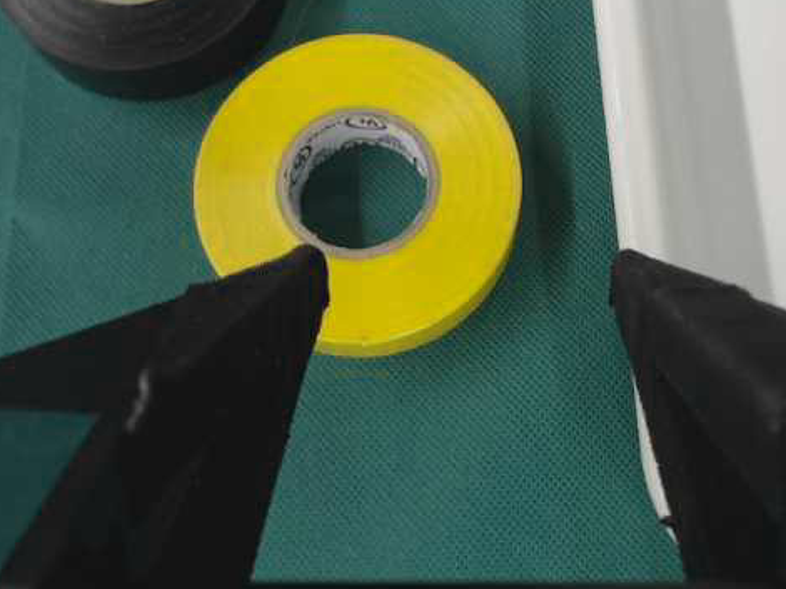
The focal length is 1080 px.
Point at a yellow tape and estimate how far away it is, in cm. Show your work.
Pixel: (337, 92)
Edges: (236, 90), (491, 286)
Size in pixels = √((491 − 236)² + (286 − 90)²) = 322 px
Actual size ≈ 7.4 cm
Distance = focal length × actual size / size in pixels = 1080 × 7.4 / 322 = 24.8 cm
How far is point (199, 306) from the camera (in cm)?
12.0
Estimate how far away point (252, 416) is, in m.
0.128
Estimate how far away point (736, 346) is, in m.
0.107
